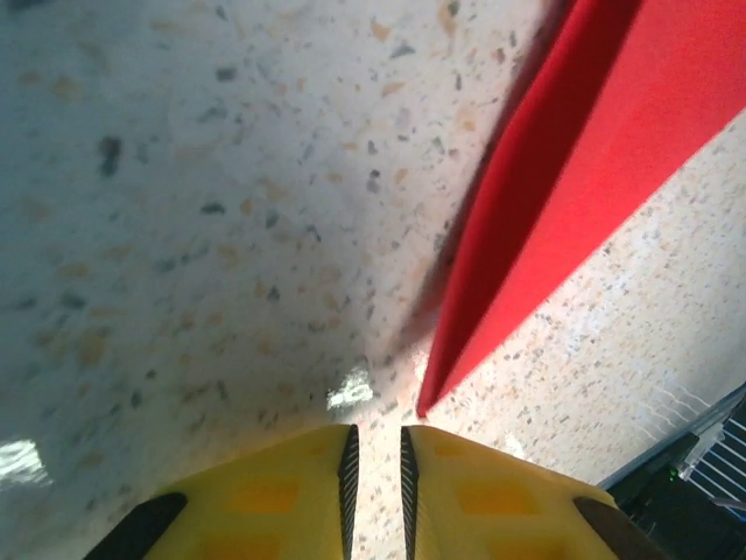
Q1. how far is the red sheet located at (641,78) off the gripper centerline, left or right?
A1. 2 in right

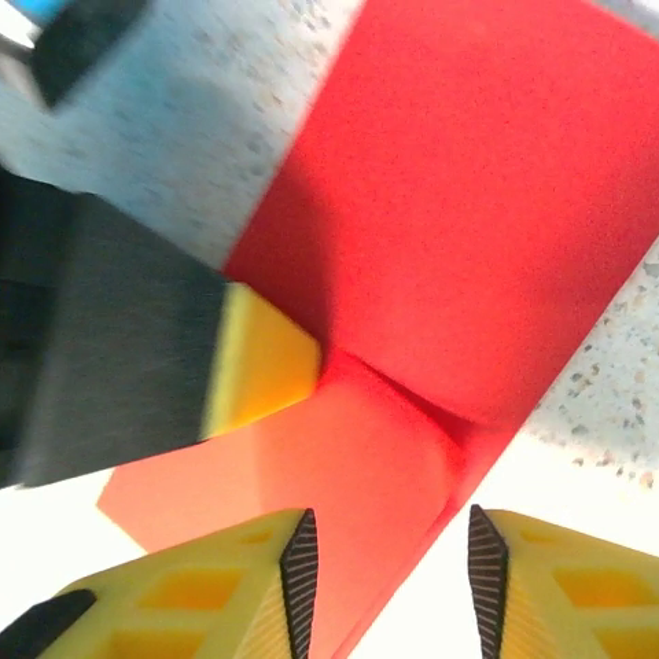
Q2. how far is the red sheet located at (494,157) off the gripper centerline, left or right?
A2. 1 in right

